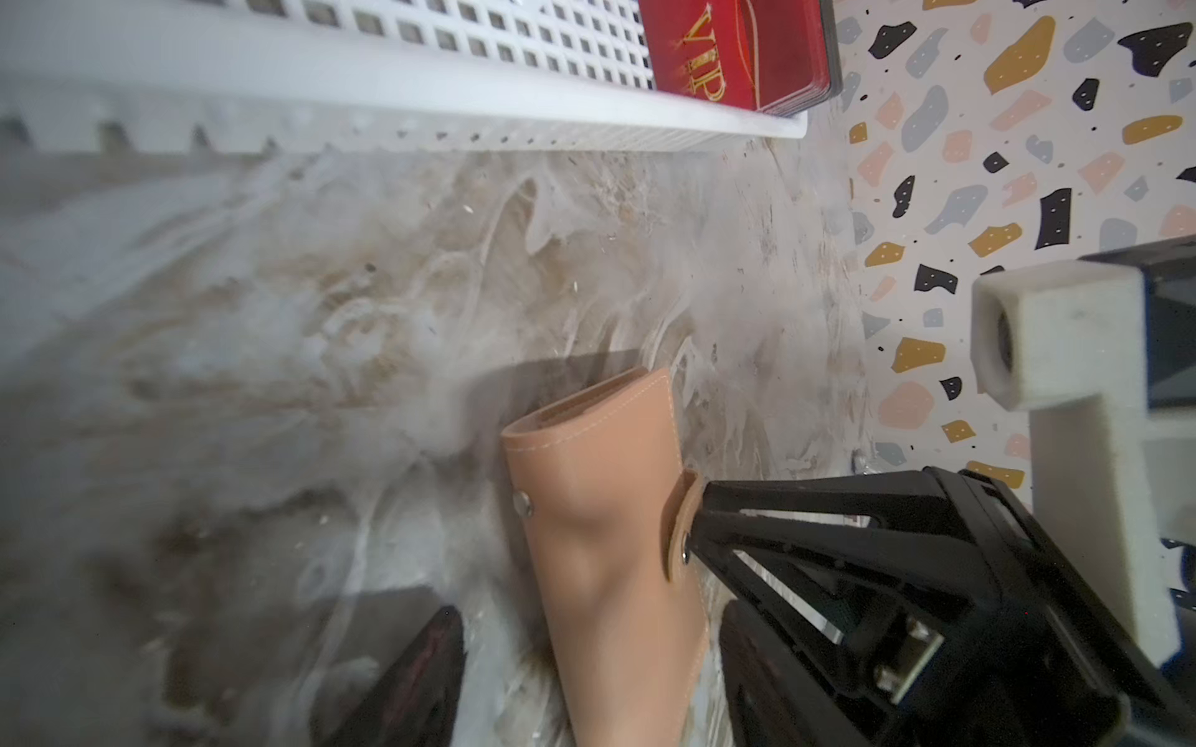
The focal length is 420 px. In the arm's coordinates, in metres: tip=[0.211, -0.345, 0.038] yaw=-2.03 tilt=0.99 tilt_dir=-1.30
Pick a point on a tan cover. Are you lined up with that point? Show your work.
Tan cover: at (604, 480)
Where the gripper would land, going straight down: (565, 616)
Error right in the picture ≈ 0.008 m
Error up in the picture ≈ 0.029 m
Picture right, in the arm's axes = (cos(yaw), sin(yaw)) = (cos(-2.03), sin(-2.03)) = (-0.443, -0.896)
Picture up, in the arm's axes = (-sin(yaw), cos(yaw)) = (0.896, -0.443)
Move = error right × picture right + error up × picture up = 0.008 × (-0.443, -0.896) + 0.029 × (0.896, -0.443) = (0.022, -0.020) m
New position = tip + move = (0.211, -0.345) + (0.022, -0.020) = (0.233, -0.365) m
Distance to move = √(0.022² + (-0.020)²) = 0.030 m
Lined up (within 0.02 m)? 0.030 ≥ 0.02, so no
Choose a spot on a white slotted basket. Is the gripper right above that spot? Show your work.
White slotted basket: at (246, 76)
Where the gripper would land, going straight down: (565, 616)
Error right in the picture ≈ -0.069 m
Error up in the picture ≈ 0.073 m
Picture right, in the arm's axes = (cos(yaw), sin(yaw)) = (cos(-2.03), sin(-2.03)) = (-0.443, -0.896)
Picture up, in the arm's axes = (-sin(yaw), cos(yaw)) = (0.896, -0.443)
Move = error right × picture right + error up × picture up = -0.069 × (-0.443, -0.896) + 0.073 × (0.896, -0.443) = (0.096, 0.029) m
New position = tip + move = (0.211, -0.345) + (0.096, 0.029) = (0.307, -0.316) m
Distance to move = √(0.096² + 0.029²) = 0.100 m
Lined up (within 0.02 m)? 0.100 ≥ 0.02, so no
